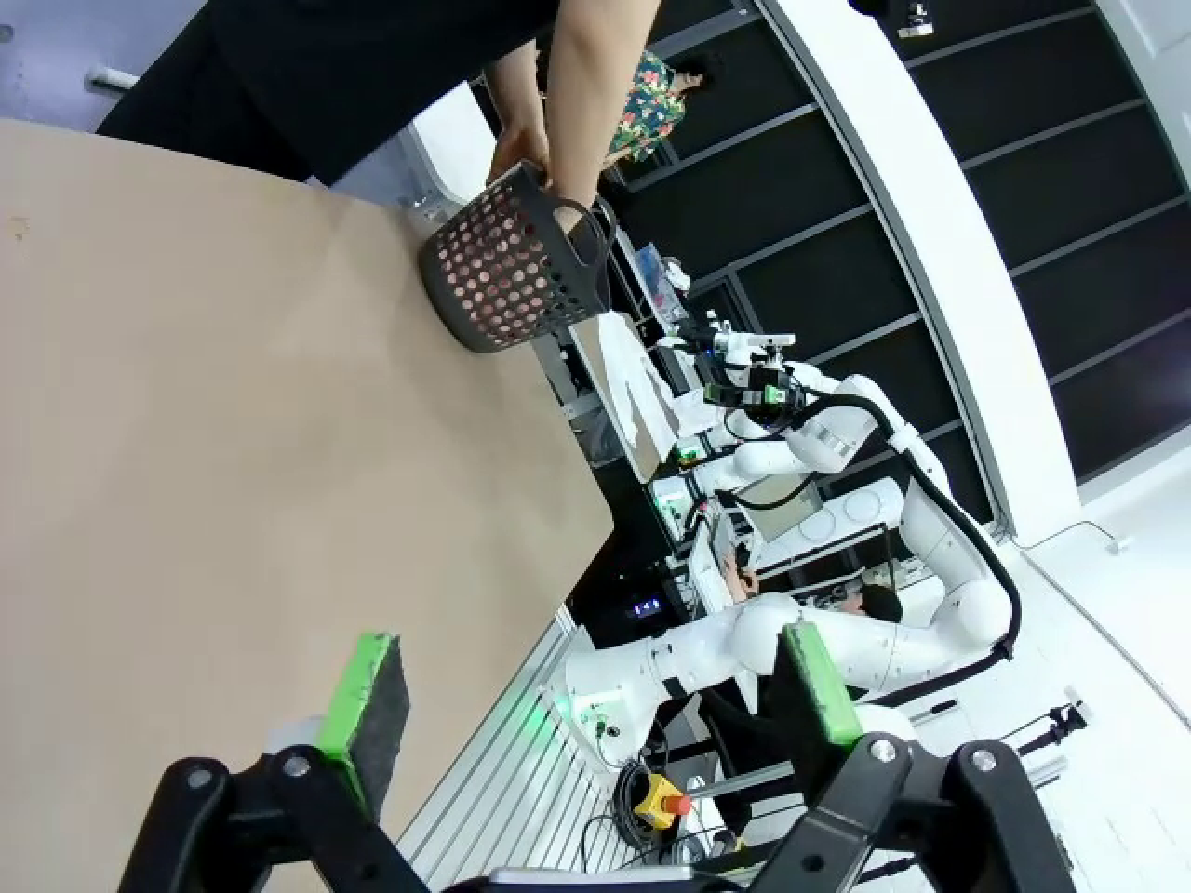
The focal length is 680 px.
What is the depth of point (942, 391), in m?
4.531
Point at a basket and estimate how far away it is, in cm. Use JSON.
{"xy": [507, 279], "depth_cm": 83.3}
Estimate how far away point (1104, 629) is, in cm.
298.8
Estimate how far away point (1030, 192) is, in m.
3.801
